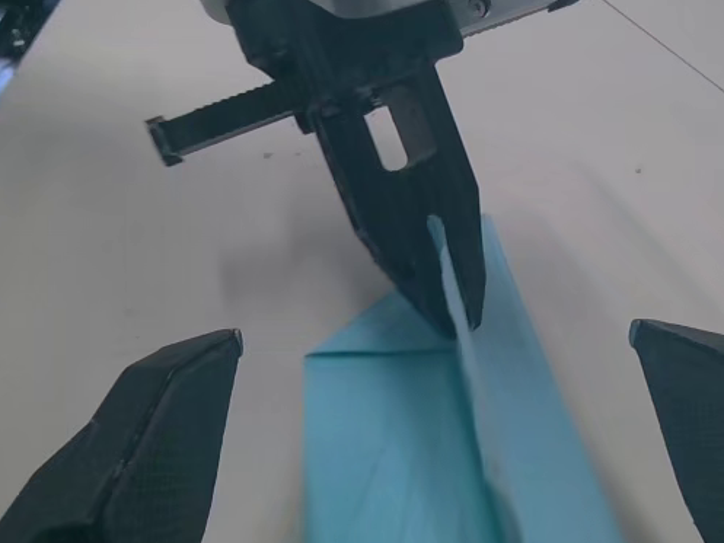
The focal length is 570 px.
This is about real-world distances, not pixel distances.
(1) I'm wondering how far the spot at (x=414, y=163) is from the spot at (x=415, y=214). Use a full sentence.
Solution: A straight line from the spot at (x=415, y=214) to the spot at (x=414, y=163) would be 12 millimeters long.
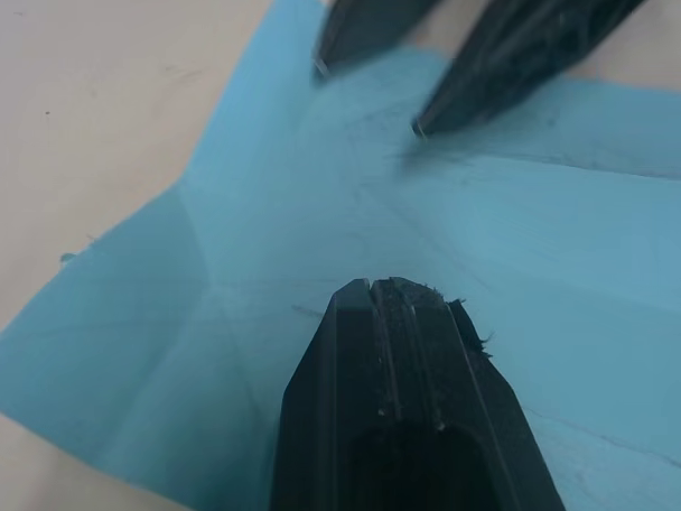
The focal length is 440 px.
(2) I'm wondering how far the spot at (x=379, y=290) is from the spot at (x=212, y=501). Use a full sentence.
Solution: A straight line from the spot at (x=212, y=501) to the spot at (x=379, y=290) would be 46 millimeters long.
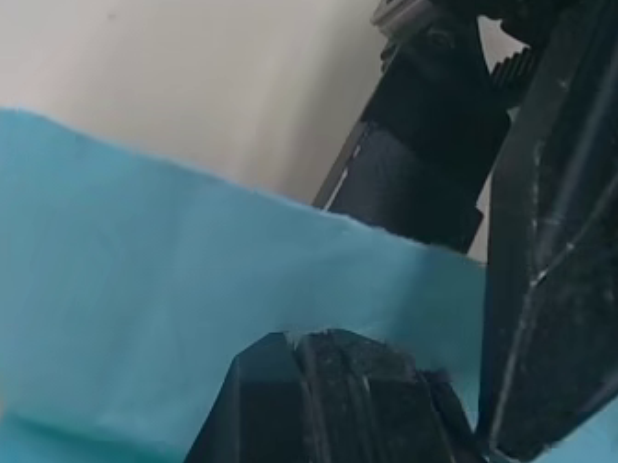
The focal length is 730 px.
(3) I'm wondering how far the spot at (x=335, y=184) is from the spot at (x=574, y=394). Use a full sentence.
Solution: A straight line from the spot at (x=574, y=394) to the spot at (x=335, y=184) would be 63 millimeters long.
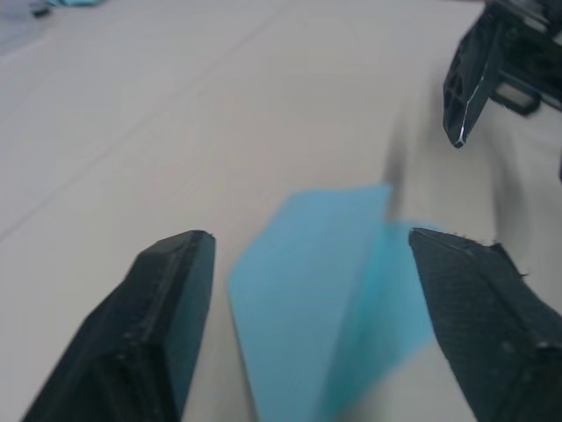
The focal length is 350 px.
(4) I'm wondering how far the spot at (x=169, y=245) is from the spot at (x=501, y=81). Use a full sentence.
Solution: A straight line from the spot at (x=501, y=81) to the spot at (x=169, y=245) would be 168 millimeters long.
